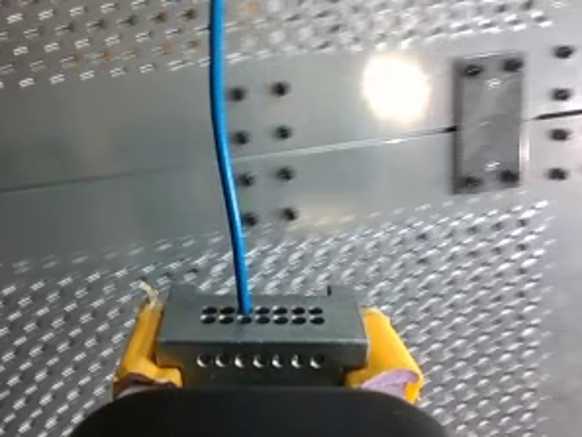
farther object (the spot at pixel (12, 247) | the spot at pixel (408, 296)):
The spot at pixel (408, 296)
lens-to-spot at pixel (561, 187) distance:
48 cm
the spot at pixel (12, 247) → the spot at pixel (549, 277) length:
42 cm
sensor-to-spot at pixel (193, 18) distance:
40 cm
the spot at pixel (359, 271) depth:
46 cm
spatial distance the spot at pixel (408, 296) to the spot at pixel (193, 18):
26 cm
